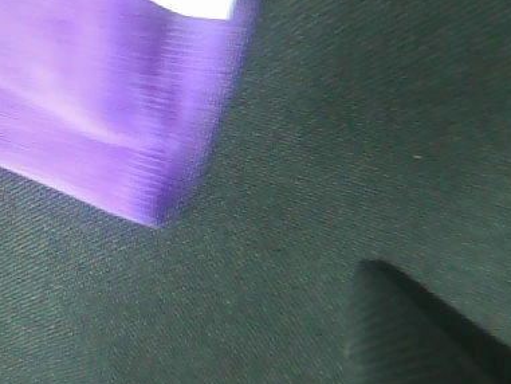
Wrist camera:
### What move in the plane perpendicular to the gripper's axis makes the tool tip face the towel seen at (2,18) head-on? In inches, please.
left by 2.1; up by 1.1

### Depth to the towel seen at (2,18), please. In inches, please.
9.1

